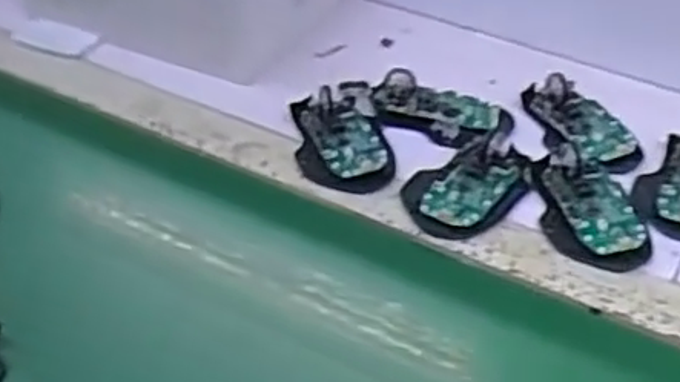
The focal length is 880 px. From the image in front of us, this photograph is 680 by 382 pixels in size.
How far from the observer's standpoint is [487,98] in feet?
2.47

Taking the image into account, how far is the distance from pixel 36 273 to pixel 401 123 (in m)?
0.30

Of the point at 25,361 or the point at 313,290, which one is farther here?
the point at 313,290

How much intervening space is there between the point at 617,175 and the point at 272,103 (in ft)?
0.91

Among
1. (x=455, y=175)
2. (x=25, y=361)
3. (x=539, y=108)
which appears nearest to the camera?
(x=25, y=361)

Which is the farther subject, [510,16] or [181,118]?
[510,16]

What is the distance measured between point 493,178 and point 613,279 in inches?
4.59

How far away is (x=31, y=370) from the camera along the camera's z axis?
20.02 inches

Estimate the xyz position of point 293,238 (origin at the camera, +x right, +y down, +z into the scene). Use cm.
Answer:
(-3.1, 3.3, 60.3)

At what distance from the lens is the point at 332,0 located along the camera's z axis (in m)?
0.85

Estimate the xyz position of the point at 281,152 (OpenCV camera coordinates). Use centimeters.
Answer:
(-4.4, -2.9, 67.2)

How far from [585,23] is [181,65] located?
385 mm

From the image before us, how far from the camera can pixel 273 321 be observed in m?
0.55

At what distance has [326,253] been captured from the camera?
0.59m

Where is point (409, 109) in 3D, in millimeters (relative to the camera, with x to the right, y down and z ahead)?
(56, -66, 708)

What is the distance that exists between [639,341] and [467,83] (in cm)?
31.1

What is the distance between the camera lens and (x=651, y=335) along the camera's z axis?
0.54m

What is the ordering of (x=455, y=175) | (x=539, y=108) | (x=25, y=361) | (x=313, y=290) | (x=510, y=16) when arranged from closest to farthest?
(x=25, y=361), (x=313, y=290), (x=455, y=175), (x=539, y=108), (x=510, y=16)

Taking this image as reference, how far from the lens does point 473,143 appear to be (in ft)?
2.19

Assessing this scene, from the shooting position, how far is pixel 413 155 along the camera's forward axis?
0.67m

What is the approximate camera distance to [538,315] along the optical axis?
1.812 ft

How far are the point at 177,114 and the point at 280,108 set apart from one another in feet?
0.27

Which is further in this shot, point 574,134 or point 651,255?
point 574,134
